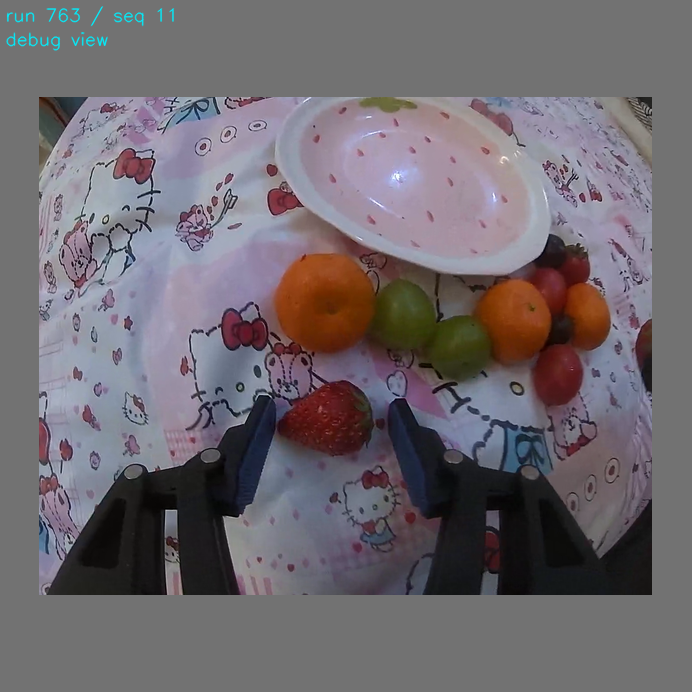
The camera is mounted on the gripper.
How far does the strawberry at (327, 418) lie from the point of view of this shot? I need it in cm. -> 10.1 cm.
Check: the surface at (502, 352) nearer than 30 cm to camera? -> Yes.
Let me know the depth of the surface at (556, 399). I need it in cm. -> 11.0 cm.
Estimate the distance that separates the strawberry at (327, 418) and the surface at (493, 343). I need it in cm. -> 8.9 cm.
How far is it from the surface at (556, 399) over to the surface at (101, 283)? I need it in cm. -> 27.0 cm.
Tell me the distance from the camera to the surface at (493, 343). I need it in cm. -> 12.3 cm.
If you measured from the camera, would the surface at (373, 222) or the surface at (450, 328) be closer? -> The surface at (450, 328).
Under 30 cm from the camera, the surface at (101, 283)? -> Yes.
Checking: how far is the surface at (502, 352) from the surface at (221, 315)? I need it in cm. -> 13.9 cm.
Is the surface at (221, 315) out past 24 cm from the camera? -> No.
